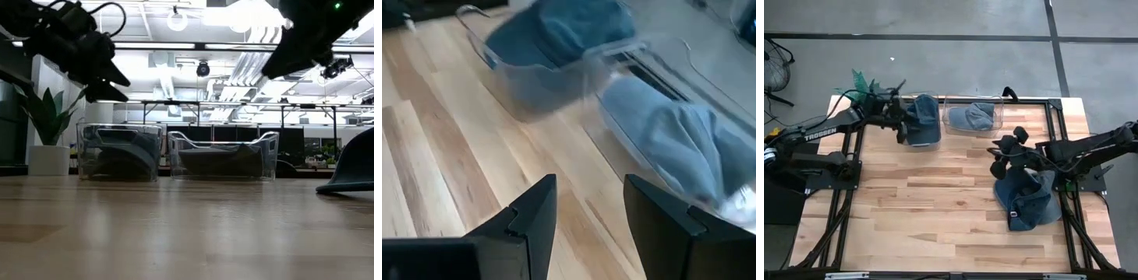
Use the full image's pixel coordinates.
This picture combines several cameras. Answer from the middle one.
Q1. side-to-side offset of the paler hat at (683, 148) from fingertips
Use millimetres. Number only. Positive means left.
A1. -112

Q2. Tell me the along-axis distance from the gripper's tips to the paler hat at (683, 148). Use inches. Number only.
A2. 6.3

